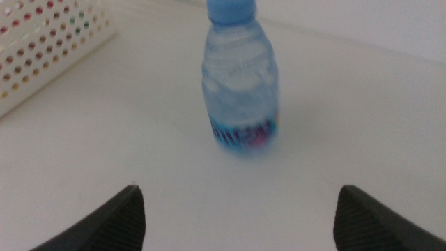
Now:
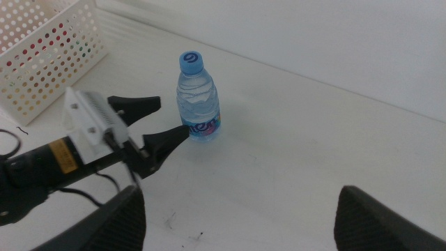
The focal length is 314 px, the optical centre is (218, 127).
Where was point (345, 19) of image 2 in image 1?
out of view
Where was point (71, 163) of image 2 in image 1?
moved
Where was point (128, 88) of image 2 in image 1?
[137, 78]
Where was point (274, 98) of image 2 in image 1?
[365, 92]
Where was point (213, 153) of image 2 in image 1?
[264, 181]
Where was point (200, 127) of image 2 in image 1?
[242, 132]
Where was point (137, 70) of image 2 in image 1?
[153, 53]
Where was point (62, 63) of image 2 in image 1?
[43, 38]
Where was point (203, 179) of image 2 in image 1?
[245, 229]
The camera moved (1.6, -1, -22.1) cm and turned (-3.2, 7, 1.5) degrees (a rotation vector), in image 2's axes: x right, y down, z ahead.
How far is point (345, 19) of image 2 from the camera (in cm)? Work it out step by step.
In image 1: out of view, so can't triangulate
Depth by eye ≈ 50.2 cm
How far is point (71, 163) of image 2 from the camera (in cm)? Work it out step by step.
In image 1: it moved, so can't triangulate
Depth by eye ≈ 36.0 cm
